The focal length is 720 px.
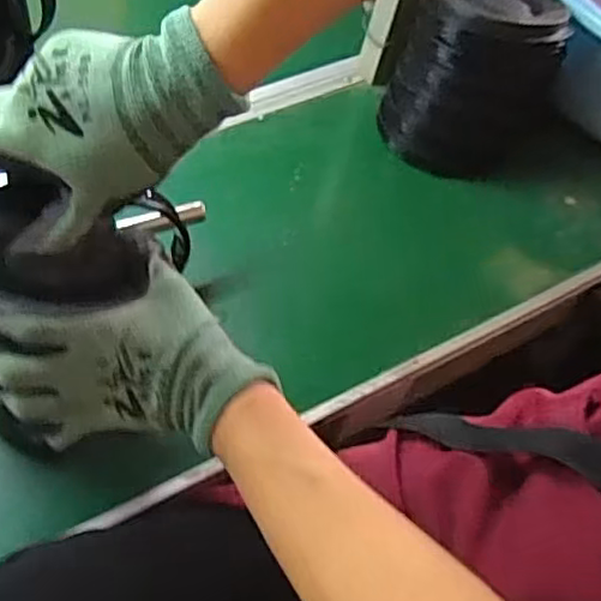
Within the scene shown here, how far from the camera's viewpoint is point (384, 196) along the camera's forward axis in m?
0.77

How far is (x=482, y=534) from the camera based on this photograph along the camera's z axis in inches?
17.05

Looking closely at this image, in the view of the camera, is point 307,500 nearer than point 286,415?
Yes

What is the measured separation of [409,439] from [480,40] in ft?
1.27

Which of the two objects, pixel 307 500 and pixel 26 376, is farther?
pixel 26 376

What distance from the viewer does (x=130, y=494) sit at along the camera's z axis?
1.677ft

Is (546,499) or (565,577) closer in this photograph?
(565,577)

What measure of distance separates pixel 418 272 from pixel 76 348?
397mm

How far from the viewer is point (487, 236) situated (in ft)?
2.49

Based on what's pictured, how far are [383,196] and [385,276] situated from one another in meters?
0.11

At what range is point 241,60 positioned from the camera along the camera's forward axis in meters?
0.35

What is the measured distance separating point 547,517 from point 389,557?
5.59 inches

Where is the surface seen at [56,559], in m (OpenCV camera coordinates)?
(-0.156, 0.167, 0.431)

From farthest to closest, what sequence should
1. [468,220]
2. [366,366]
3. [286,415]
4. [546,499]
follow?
[468,220]
[366,366]
[546,499]
[286,415]

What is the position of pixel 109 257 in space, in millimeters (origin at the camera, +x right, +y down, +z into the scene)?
(-124, -27, 455)

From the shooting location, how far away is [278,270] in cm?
67.1

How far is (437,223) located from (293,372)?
24.5 centimetres

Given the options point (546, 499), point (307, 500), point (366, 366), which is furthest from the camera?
point (366, 366)

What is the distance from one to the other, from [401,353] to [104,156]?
0.36m

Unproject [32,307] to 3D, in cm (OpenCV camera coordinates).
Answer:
(-15.0, 0.4, 38.6)

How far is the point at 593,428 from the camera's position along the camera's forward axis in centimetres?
46.5

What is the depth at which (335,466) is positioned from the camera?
36.1cm

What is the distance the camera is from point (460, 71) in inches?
28.82
